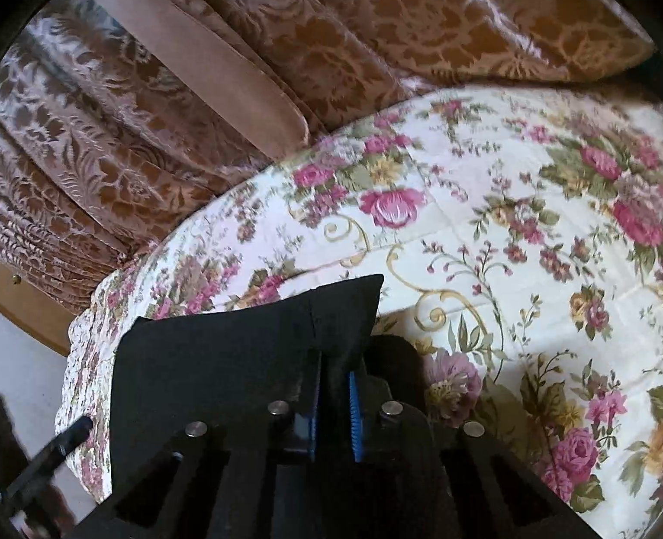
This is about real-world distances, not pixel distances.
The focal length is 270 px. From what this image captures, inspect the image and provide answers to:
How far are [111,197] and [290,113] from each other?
16.03 inches

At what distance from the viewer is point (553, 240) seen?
0.501ft

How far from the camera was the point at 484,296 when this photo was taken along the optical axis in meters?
0.162

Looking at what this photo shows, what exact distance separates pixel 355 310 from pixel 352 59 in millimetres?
389

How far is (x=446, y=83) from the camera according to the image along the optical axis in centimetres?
34.7

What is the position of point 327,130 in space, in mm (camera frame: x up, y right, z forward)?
(240, -7, 418)

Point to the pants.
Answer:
(231,356)

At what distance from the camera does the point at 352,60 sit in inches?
12.47

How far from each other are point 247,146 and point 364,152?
0.789 feet

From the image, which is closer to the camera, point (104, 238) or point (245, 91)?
point (245, 91)

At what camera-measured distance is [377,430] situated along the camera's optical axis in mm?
67

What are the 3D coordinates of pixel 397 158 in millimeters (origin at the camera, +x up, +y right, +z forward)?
(130, 77, 286)

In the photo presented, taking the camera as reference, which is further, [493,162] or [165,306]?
[165,306]

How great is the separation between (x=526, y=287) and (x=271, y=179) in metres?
0.360

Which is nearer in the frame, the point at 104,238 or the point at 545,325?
the point at 545,325

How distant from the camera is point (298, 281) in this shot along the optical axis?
245mm

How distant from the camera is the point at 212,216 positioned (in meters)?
0.415

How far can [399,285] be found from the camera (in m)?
0.198
